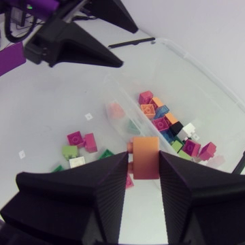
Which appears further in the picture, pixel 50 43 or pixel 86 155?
pixel 86 155

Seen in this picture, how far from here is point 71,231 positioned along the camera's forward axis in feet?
0.108

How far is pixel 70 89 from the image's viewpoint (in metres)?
0.430

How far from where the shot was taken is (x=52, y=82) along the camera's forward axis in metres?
0.442

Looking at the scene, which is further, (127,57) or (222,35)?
(222,35)

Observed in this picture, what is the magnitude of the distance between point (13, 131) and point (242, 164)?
0.483 m

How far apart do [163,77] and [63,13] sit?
0.935 ft

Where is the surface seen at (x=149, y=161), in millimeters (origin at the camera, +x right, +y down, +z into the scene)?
(18, 27, 103)

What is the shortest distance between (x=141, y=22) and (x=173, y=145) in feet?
2.180

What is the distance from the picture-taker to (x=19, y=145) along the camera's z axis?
324mm

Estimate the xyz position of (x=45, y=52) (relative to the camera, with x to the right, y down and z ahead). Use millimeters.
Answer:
(-77, -65, 125)

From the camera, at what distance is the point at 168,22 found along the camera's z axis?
55.2 centimetres

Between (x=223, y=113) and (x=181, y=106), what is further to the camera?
(x=181, y=106)

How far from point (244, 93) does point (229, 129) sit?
30.5cm

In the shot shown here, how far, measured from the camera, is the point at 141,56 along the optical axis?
0.996ft

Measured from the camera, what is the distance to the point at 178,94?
345mm

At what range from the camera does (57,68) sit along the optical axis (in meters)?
0.478
